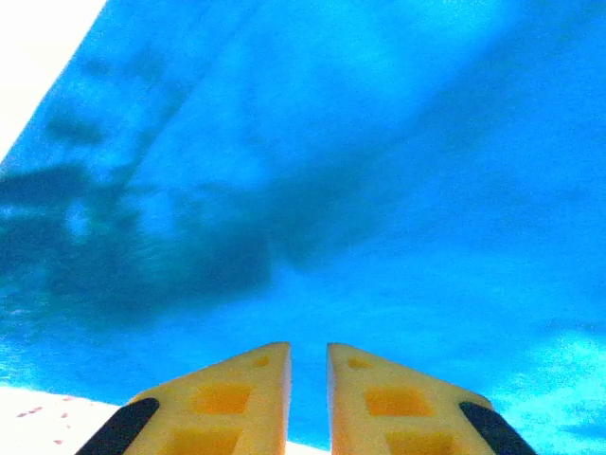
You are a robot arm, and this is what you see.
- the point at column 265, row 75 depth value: 8.0 centimeters.
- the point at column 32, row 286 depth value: 8.8 centimeters.
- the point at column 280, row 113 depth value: 8.5 centimeters.
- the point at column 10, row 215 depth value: 7.9 centimeters.
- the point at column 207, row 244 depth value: 9.6 centimeters.
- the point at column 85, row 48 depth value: 6.9 centimeters.
